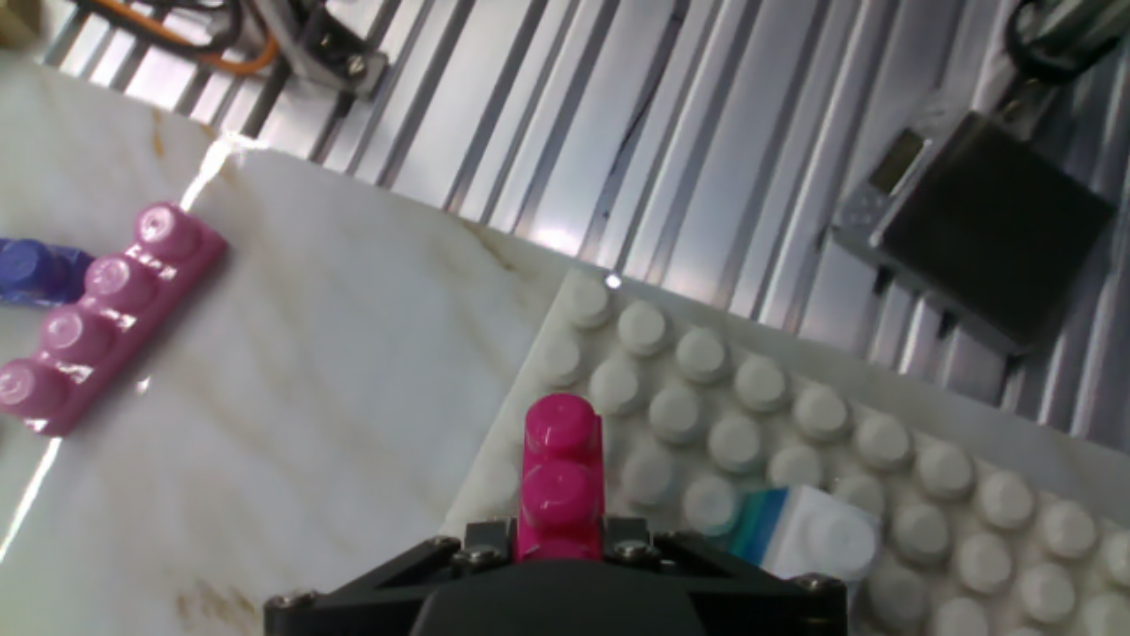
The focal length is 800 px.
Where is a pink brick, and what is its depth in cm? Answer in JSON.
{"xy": [96, 333], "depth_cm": 38.3}
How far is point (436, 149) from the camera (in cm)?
44.9
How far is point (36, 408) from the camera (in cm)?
37.4
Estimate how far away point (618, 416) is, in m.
0.384
